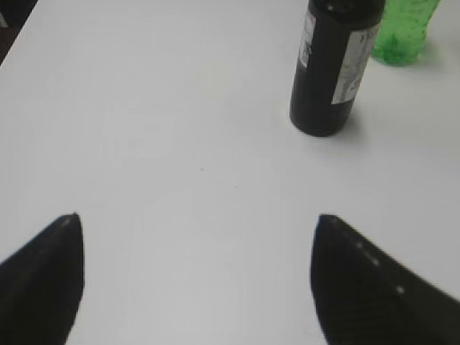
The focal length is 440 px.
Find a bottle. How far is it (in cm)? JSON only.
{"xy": [347, 0], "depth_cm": 33.1}
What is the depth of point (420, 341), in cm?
6.8
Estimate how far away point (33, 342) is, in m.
0.09
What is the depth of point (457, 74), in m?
0.48
